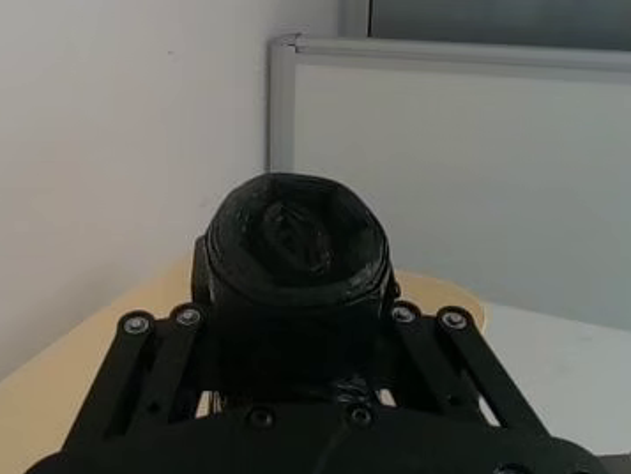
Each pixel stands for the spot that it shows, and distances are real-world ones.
Input: Any idea how far point <416, 329> is from point <75, 129>?
Output: My estimate is 43.5 cm.
Input: i need the depth for point <75, 129>
Output: Maybe 52.6 cm.
Input: What distance is point <421, 15> from the camera at?
Output: It's roughly 105.6 cm from the lens.
Input: Checking: how far is point <156, 160> from my camera right now?
Output: 63.9 cm.
Input: So how far away from us is point <416, 329> in this picture?
Output: About 15.8 cm from the camera.
Input: For this photo, is point <283, 345> or point <449, 108> closer to the camera?
Output: Point <283, 345>, I think.
Input: Work out how far point <147, 448> is from the camera's viewpoint.
Output: Maybe 11.9 cm.
